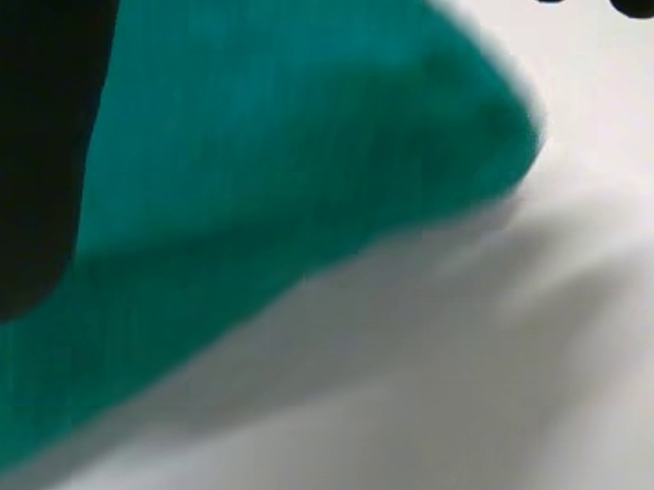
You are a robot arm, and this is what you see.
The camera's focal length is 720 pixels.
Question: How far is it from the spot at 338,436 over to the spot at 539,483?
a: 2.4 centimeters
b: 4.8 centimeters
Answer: b

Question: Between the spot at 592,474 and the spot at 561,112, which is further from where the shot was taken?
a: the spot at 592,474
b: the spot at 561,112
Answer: b

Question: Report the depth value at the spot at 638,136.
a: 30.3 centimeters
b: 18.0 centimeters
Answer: a

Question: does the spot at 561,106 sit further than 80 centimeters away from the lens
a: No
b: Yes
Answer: a

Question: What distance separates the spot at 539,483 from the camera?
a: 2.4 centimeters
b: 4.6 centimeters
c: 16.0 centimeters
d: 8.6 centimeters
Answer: c

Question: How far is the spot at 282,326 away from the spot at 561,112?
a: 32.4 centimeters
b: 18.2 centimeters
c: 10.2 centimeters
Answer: b

